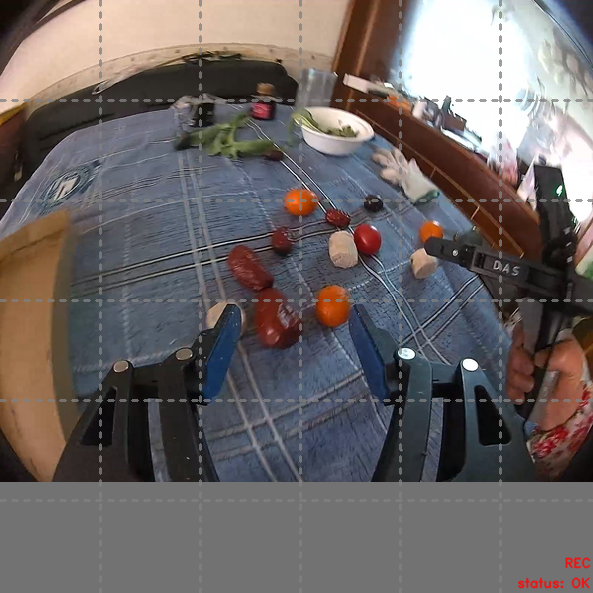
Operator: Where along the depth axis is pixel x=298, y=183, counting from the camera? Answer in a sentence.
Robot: I'd say 30.5 centimetres.
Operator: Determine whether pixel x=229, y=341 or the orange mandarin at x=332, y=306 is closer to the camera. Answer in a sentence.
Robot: Pixel x=229, y=341 is closer.
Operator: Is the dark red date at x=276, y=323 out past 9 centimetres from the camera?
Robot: yes
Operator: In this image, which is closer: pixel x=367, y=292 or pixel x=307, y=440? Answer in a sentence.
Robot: Pixel x=307, y=440 is nearer.
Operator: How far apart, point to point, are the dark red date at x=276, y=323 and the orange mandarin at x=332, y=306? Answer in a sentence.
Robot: It comes to 4.2 centimetres.
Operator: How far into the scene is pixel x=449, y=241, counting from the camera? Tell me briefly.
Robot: Estimated at 17.0 centimetres.
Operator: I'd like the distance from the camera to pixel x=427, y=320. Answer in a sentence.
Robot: The camera is 18.8 centimetres from pixel x=427, y=320.
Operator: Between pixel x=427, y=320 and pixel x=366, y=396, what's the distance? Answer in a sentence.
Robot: That's roughly 10.3 centimetres.
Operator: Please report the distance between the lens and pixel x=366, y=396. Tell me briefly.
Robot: Approximately 13.0 centimetres.
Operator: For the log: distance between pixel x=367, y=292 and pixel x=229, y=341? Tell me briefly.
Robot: Approximately 14.2 centimetres.
